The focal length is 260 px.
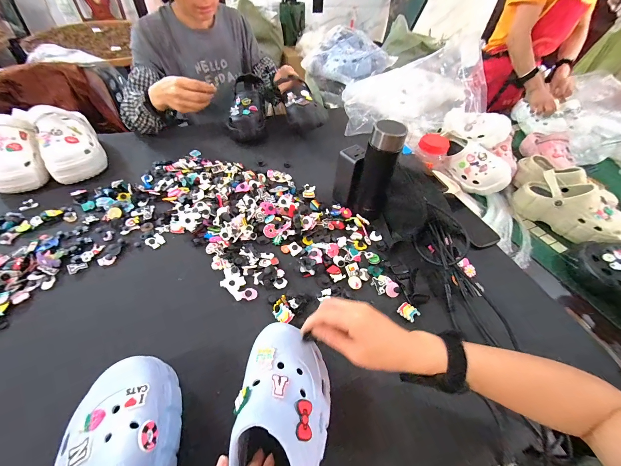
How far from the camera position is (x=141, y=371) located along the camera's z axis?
295 mm

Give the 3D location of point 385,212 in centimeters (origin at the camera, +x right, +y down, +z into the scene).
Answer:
(15.9, -4.4, 55.6)

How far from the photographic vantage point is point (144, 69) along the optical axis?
734mm

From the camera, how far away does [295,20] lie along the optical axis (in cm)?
221.1

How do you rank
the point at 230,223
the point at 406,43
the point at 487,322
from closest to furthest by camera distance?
the point at 487,322
the point at 230,223
the point at 406,43

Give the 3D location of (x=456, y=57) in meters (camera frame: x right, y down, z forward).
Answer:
(0.474, -0.570, 0.848)

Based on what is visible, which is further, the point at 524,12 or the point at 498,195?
the point at 524,12

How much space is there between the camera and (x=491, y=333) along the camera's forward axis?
0.426 meters

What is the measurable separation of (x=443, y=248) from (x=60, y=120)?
877mm

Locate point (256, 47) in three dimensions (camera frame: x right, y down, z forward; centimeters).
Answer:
(-19.2, -65.7, 92.5)

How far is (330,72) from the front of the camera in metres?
1.079

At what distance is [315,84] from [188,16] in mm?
486

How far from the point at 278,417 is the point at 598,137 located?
1.523 metres

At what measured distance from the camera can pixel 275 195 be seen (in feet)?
2.011

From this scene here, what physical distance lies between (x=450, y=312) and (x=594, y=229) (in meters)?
0.577

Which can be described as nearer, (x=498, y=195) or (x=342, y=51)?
(x=498, y=195)

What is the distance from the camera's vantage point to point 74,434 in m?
0.267

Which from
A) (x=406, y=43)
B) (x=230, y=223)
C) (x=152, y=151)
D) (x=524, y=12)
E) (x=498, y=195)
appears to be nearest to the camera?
(x=230, y=223)

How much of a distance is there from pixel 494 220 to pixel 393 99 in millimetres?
497

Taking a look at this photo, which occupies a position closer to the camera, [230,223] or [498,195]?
[230,223]

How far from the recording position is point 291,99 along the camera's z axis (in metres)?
0.746

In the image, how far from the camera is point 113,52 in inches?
80.57

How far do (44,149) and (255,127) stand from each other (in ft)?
1.512
